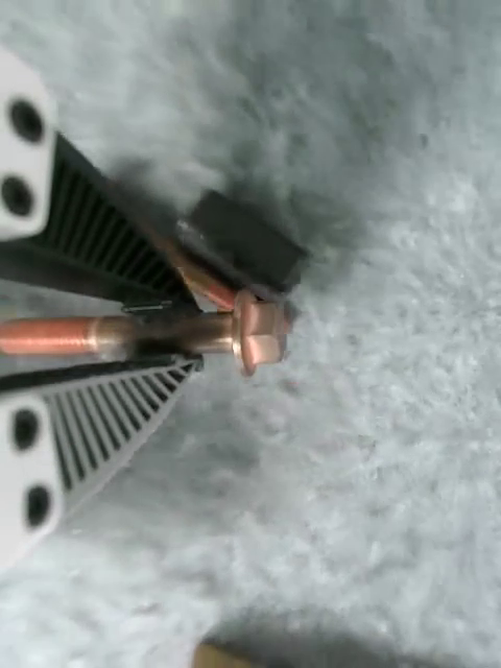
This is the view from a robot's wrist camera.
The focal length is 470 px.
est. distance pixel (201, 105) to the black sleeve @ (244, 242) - 40 mm
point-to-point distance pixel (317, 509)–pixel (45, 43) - 160 mm
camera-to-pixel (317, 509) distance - 150 mm
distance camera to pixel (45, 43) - 133 mm
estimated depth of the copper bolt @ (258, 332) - 112 mm
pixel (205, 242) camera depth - 128 mm
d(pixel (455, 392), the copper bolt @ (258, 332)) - 64 mm
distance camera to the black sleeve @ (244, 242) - 129 mm
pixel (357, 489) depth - 147 mm
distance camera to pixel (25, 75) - 70 mm
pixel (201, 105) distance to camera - 130 mm
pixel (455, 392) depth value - 135 mm
